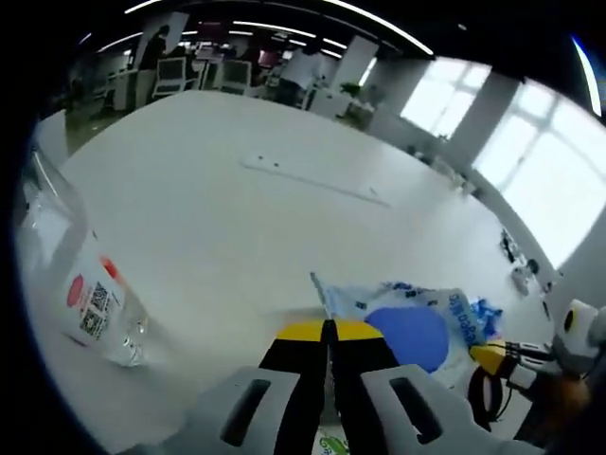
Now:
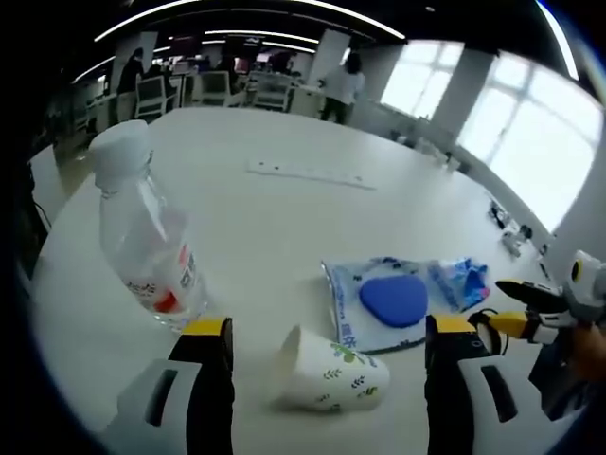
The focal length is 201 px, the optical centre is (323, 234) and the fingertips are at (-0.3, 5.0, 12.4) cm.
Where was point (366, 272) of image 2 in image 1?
[374, 299]
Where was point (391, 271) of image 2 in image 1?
[403, 300]
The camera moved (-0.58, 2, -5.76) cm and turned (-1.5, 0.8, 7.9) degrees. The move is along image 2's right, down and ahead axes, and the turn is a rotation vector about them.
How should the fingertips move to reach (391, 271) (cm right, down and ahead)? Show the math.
Same point in image 1: (403, 300)
Lens distortion: too large to triangulate
Depth by eye ≈ 27.4 cm
Right of the camera ≈ 9.8 cm
Down from the camera ≈ 5.4 cm
Offset = (right, down, depth) − fingertips = (9.8, 5.4, 27.4) − (-0.3, 5.0, 12.4) = (10.1, 0.4, 15.0) cm
If I closed now, would that point be between the fingertips? no
